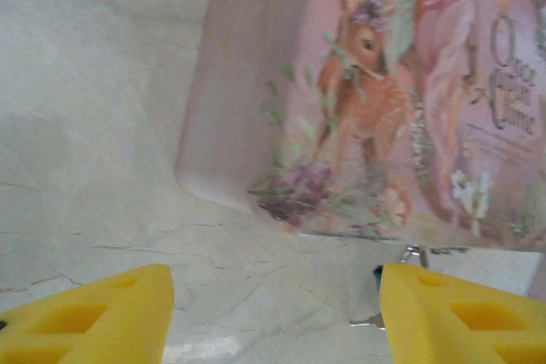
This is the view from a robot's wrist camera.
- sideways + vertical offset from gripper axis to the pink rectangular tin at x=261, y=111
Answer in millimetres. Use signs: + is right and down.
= (-5, -34)
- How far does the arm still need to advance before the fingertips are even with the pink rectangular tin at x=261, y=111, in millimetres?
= 36
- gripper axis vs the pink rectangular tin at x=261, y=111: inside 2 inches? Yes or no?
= yes
